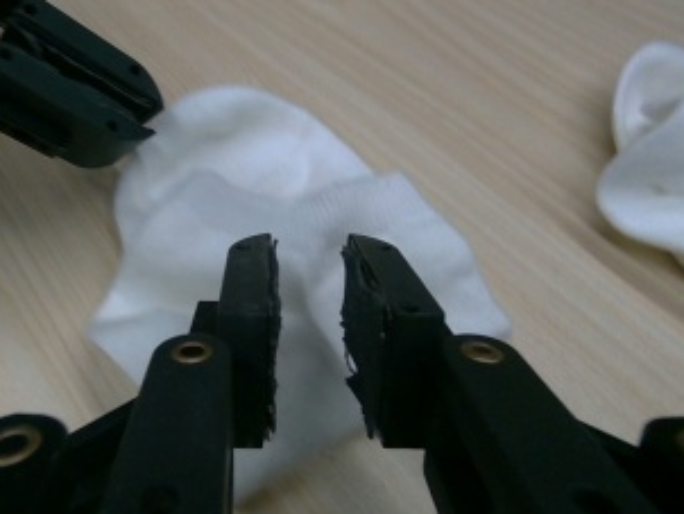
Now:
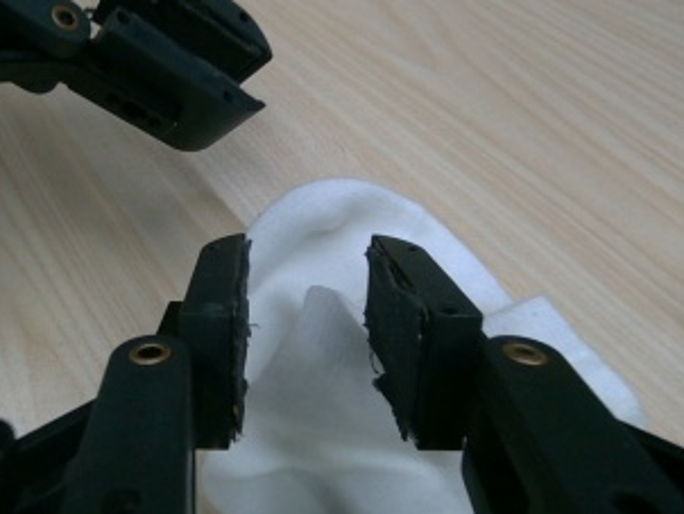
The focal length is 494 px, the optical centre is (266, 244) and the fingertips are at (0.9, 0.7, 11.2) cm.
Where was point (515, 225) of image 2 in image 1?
[401, 132]
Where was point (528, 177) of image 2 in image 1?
[419, 93]
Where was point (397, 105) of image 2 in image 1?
[302, 36]
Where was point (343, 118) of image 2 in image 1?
[249, 48]
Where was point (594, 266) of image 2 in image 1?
[470, 163]
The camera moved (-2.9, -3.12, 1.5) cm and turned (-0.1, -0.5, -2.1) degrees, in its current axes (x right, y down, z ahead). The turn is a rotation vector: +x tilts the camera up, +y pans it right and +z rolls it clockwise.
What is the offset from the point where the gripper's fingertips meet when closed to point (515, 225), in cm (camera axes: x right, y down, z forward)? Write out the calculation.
Same point in image 1: (401, 132)
Lens distortion: small
With the camera's turn undone = (401, 132) rotated by (0.1, 0.5, 2.1) degrees = (410, 136)
Shift in x = 410 - 515 = -105 px
Pixels from centre = 410 - 266 = 144 px
Depth = (focal length * move right - pixels from centre * move ahead) / shift = (494 * (-2.9) - 144 * 1.5) / (-105) = (-1432.6 - 216) / (-105) = -1648.6 / (-105) = 15.7 cm
Right of the camera = (x - centre x) * depth / focal length = (515 - 266) * 15.7 / 494 = 7.9 cm
Down from the camera = (y - centre y) * depth / focal length = (225 - 244) * 15.7 / 494 = -0.6 cm
Offset = (right, down, depth) - fingertips = (7.9, -0.6, 15.7) - (0.9, 0.7, 11.2) = (7.0, -1.3, 4.5) cm
Would closing now pinch that exact spot? no
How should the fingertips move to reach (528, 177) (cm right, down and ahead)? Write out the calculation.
Same point in image 1: (419, 93)
Lens distortion: small
With the camera's turn undone = (419, 93) rotated by (0.1, 0.5, 2.1) degrees = (429, 97)
Shift in x = 429 - 528 = -99 px
Pixels from centre = 429 - 266 = 163 px
Depth = (focal length * move right - pixels from centre * move ahead) / shift = (494 * (-2.9) - 163 * 1.5) / (-99) = (-1432.6 - 244.5) / (-99) = -1677.1 / (-99) = 16.9 cm
Right of the camera = (x - centre x) * depth / focal length = (528 - 266) * 16.9 / 494 = 9.0 cm
Down from the camera = (y - centre y) * depth / focal length = (177 - 244) * 16.9 / 494 = -2.3 cm
Offset = (right, down, depth) - fingertips = (9.0, -2.3, 16.9) - (0.9, 0.7, 11.2) = (8.1, -3.0, 5.7) cm
Would closing now pinch that exact spot? no
